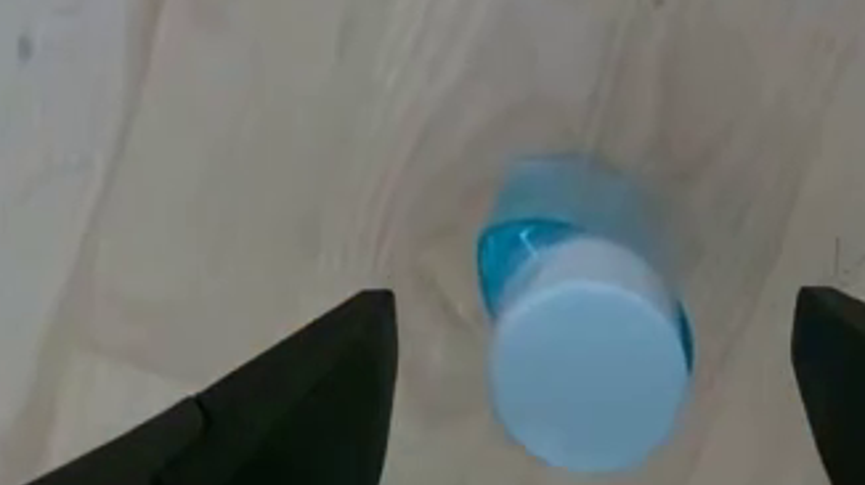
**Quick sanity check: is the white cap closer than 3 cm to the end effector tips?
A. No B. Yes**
B.

